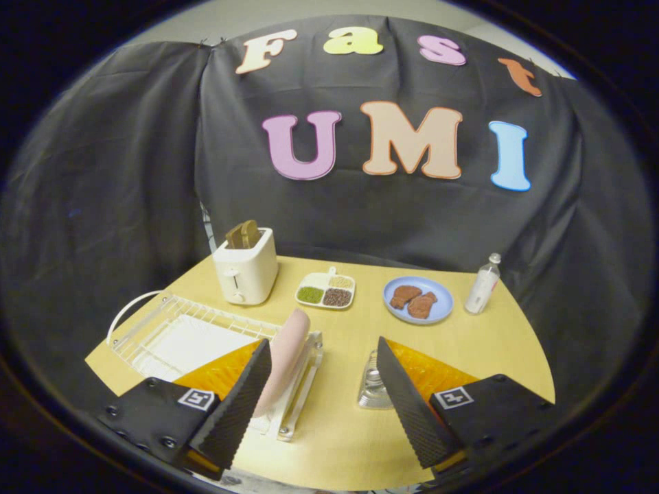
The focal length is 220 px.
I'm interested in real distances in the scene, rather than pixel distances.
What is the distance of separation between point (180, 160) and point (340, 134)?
67.1 cm

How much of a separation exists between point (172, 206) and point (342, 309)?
81.5 cm

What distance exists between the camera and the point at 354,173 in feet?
2.483

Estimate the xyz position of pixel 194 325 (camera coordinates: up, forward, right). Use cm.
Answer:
(-22.3, 45.9, -34.2)

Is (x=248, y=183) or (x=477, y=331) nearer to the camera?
(x=477, y=331)

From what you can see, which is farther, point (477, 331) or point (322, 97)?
point (322, 97)

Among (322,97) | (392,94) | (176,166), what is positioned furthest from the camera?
(176,166)

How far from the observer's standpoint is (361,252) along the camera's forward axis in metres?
0.885

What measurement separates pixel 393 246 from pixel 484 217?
0.377 metres

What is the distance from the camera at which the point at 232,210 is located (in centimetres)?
95.1

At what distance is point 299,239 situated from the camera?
36.81 inches

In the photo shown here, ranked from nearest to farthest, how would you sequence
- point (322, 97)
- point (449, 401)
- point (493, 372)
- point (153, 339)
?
point (449, 401), point (493, 372), point (153, 339), point (322, 97)

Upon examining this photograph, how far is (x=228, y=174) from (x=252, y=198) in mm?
171

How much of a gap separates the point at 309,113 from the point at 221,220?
660 mm

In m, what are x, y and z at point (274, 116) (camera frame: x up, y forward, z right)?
(0.589, 0.717, -0.215)

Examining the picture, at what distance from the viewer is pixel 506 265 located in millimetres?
683

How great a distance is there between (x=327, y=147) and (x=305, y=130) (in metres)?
0.118

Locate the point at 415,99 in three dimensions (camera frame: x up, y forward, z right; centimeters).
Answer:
(58.9, 56.9, 29.4)

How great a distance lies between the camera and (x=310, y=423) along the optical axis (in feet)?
0.845

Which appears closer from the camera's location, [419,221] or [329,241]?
[419,221]

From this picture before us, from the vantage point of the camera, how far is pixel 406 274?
702 millimetres

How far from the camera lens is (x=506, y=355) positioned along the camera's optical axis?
13.42 inches

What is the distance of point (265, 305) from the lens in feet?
1.871
